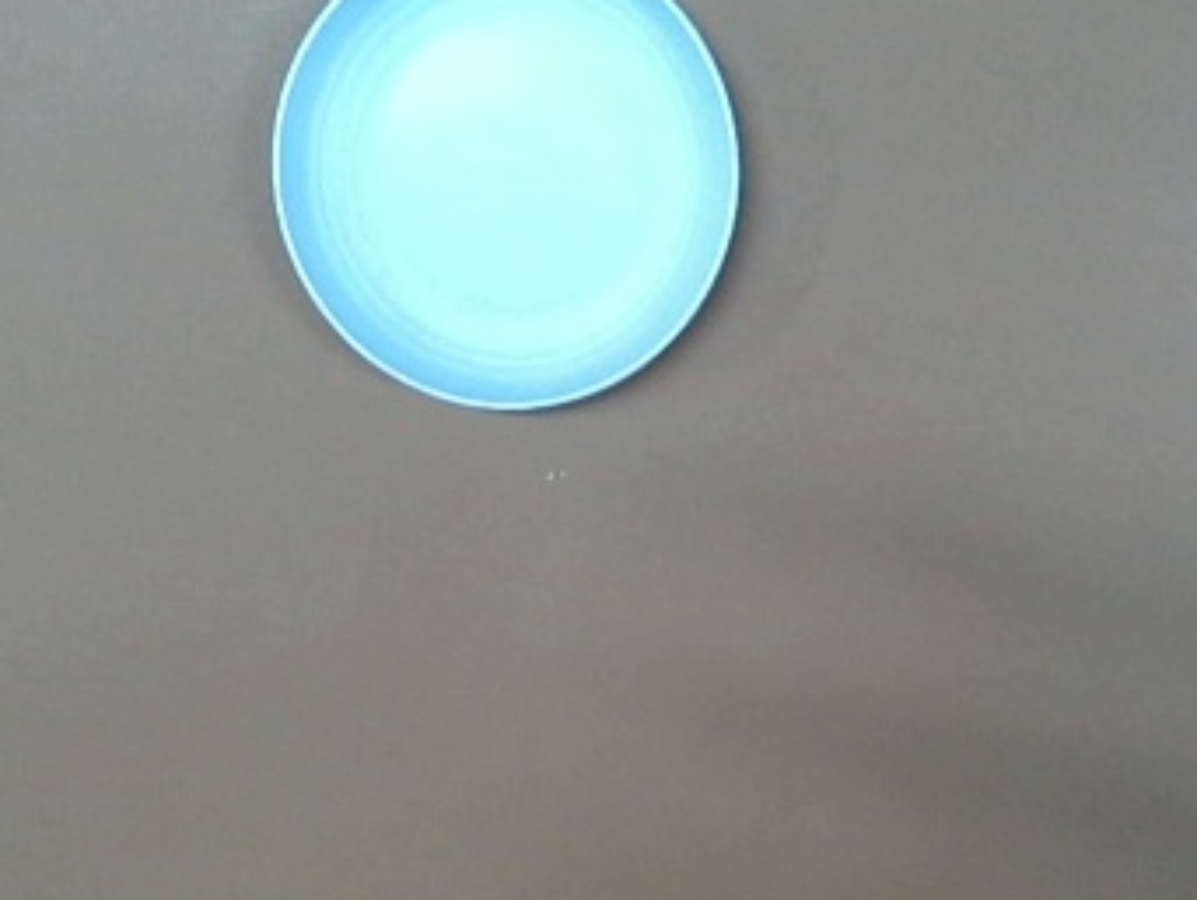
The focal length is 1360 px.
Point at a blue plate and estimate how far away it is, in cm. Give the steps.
Location: (509, 131)
Opposite edges: (274, 166), (736, 166)
Apparent size = 736 - 274 = 462 px
Real size ≈ 20.0 cm
Depth = focal length * real size / apparent size = 1360 * 20.0 / 462 = 58.9 cm
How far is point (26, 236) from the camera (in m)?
0.618
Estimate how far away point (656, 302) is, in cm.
60.1
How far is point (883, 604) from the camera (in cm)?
64.5
